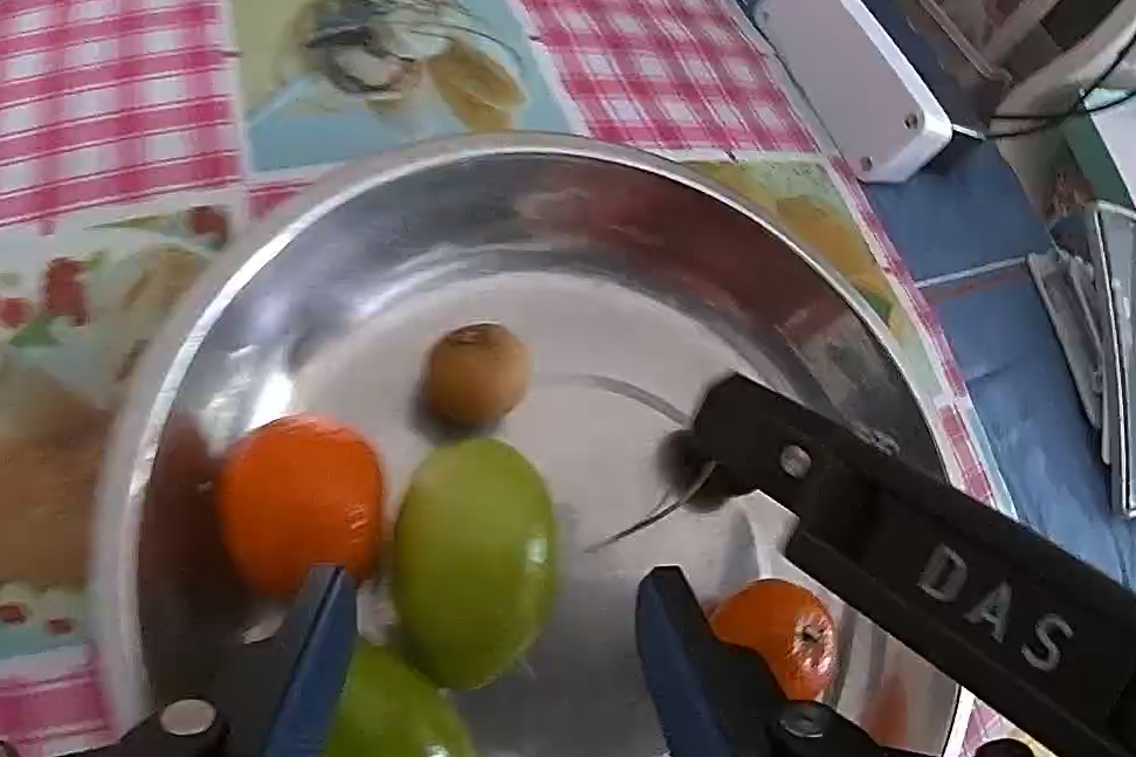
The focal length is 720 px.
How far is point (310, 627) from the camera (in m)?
0.10
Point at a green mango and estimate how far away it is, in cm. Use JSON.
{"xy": [473, 546], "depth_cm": 14.2}
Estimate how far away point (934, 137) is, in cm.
26.0
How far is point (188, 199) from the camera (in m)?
0.20
